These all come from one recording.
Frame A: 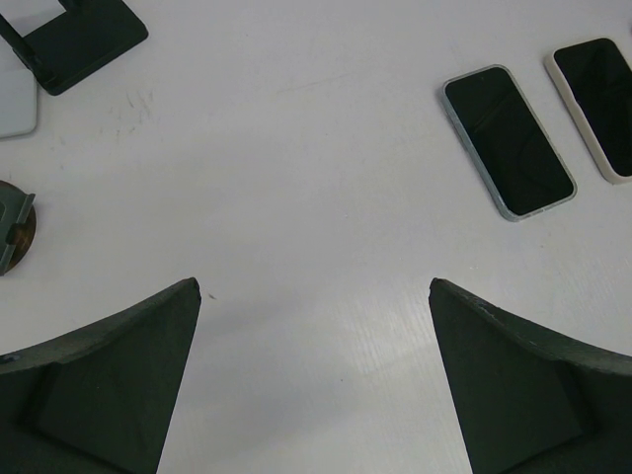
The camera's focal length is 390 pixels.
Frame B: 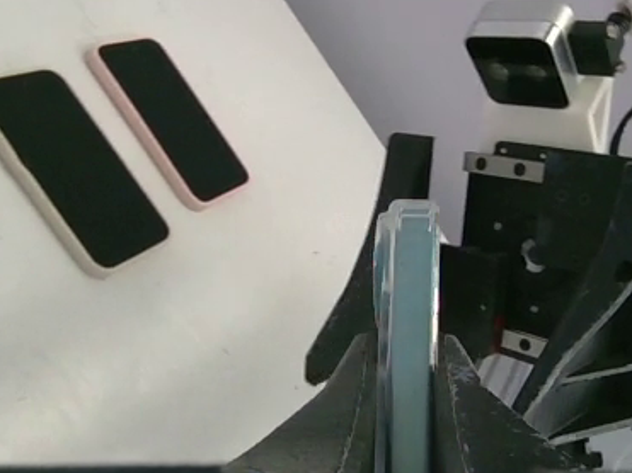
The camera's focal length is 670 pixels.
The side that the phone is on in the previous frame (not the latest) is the right.
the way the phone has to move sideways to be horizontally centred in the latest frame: right.
